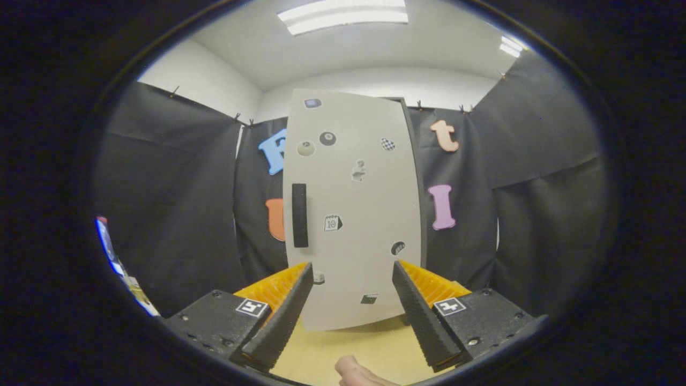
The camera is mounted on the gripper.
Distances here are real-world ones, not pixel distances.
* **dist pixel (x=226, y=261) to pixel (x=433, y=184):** 143.0 centimeters
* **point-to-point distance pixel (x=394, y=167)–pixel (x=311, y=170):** 20.7 centimeters
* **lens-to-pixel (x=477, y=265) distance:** 89.5 centimeters
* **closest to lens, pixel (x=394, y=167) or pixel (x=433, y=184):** pixel (x=394, y=167)
